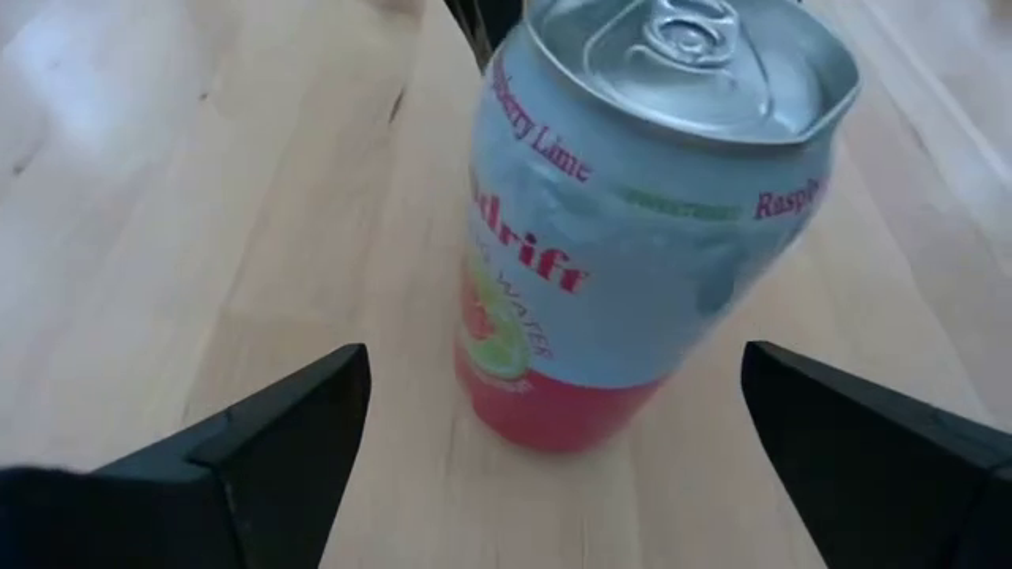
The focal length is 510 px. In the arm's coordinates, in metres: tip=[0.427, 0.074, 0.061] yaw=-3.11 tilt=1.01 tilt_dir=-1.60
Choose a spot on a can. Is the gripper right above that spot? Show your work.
Can: pixel (634, 222)
Where the gripper would land: (520, 457)
Gap right in the picture ≈ 0.007 m
Gap up in the picture ≈ 0.009 m
Picture right, in the arm's axes = (cos(yaw), sin(yaw)) = (cos(-3.11), sin(-3.11)) = (-1.000, -0.032)
Picture up, in the arm's axes = (-sin(yaw), cos(yaw)) = (0.032, -1.000)
Move = gap right · picture right + gap up · picture up = 0.007 · (-1.000, -0.032) + 0.009 · (0.032, -1.000) = (-0.007, -0.009) m
New position = tip + move = (0.427, 0.074) + (-0.007, -0.009) = (0.420, 0.065) m
Distance to move = √((-0.007)² + (-0.009)²) = 0.011 m
Lined up (within 0.02 m)? 0.011 < 0.02, so yes
